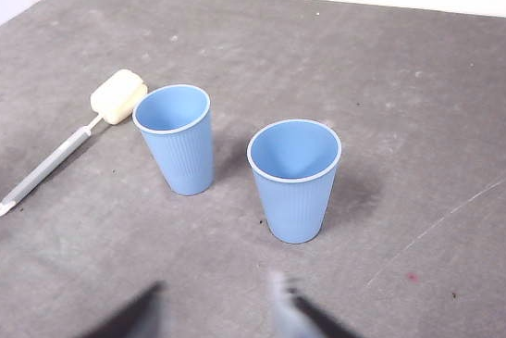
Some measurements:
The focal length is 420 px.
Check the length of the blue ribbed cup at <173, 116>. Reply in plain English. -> It's 121 mm long.
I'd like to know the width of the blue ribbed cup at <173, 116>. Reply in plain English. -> roughly 71 mm
